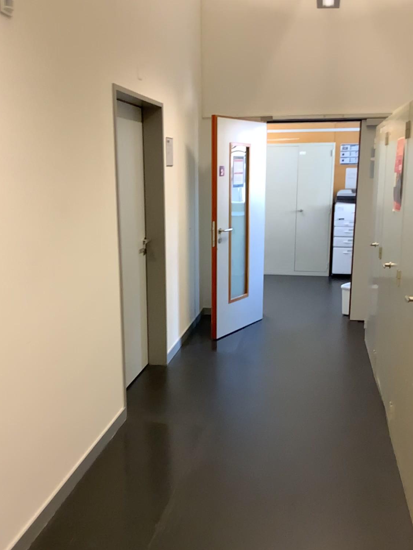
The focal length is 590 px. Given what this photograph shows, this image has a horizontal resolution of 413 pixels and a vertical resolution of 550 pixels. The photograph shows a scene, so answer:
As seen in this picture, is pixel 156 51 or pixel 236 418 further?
pixel 156 51

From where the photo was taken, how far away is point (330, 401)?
3918mm

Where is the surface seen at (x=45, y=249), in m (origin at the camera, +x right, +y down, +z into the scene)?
(-0.70, -0.11, 2.57)

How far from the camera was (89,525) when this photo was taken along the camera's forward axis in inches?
102

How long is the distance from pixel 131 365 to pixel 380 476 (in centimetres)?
209

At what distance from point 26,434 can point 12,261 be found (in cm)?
74

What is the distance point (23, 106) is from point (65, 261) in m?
0.76

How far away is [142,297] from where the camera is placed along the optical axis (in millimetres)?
4551

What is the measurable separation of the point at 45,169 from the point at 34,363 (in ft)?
2.73

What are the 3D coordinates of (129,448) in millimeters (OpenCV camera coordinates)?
(-439, 982, 3299)

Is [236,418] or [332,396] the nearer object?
[236,418]

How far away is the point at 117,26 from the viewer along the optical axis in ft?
11.1

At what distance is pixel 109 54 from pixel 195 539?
2.53 m

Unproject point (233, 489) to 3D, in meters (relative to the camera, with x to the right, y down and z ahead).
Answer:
(0.13, 1.06, 2.86)

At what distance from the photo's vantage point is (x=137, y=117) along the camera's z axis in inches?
170

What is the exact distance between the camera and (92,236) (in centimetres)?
316

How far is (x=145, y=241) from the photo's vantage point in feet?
14.9

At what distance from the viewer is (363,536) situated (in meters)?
2.48

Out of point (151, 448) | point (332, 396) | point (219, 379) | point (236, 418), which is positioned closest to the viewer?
point (151, 448)

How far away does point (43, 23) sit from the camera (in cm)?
248

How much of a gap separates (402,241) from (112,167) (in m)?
1.69

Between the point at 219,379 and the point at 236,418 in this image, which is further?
the point at 219,379

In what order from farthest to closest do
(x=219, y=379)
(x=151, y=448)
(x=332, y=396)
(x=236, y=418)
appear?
(x=219, y=379) > (x=332, y=396) > (x=236, y=418) > (x=151, y=448)
